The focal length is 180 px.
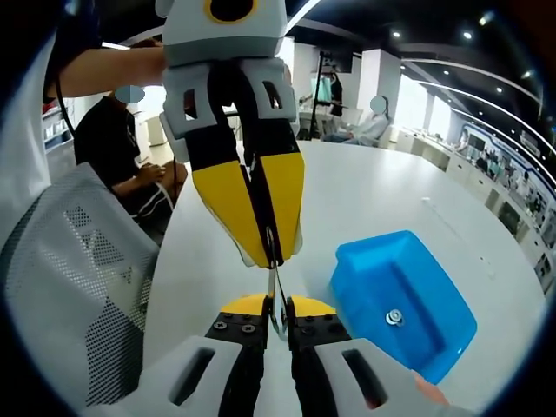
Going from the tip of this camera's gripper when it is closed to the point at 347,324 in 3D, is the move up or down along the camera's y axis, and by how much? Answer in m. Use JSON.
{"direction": "down", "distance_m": 0.051}

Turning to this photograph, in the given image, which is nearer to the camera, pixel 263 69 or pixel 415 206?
pixel 263 69

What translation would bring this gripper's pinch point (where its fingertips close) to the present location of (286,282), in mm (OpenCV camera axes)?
(3, 16, 68)

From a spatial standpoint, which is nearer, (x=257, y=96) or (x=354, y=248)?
(x=257, y=96)

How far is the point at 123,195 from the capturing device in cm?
54.9

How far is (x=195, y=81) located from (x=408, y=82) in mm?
5327

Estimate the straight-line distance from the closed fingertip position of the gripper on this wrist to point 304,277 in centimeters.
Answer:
7.9

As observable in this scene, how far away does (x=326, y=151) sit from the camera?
1.973 ft

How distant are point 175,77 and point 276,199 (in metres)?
0.10

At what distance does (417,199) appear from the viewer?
15.02 inches

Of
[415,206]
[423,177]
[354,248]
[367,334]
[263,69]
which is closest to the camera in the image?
[263,69]

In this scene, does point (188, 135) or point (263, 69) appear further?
point (263, 69)

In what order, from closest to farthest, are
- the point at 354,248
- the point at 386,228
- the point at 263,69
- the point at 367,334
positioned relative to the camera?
the point at 263,69 → the point at 367,334 → the point at 354,248 → the point at 386,228

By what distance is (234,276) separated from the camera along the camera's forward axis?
19.4 cm

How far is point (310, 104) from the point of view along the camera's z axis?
2.00m

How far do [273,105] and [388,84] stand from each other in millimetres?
4603

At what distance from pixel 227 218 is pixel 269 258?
2.5cm

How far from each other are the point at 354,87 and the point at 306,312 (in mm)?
4639

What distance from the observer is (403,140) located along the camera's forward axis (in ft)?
8.08

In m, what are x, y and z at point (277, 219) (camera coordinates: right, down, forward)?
(-0.001, 0.003, 0.076)

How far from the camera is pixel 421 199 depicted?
0.38 metres

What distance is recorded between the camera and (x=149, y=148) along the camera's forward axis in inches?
116.43

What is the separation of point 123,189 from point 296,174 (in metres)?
0.80

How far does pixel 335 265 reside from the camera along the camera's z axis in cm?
21.6

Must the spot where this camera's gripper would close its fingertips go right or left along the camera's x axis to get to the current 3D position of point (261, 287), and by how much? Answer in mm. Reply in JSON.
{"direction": "left", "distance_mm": 24}

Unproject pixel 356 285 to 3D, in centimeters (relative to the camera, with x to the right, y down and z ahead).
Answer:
(6.7, 6.3, 14.1)

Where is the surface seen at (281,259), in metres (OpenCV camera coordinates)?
(0.001, 0.020, 0.076)
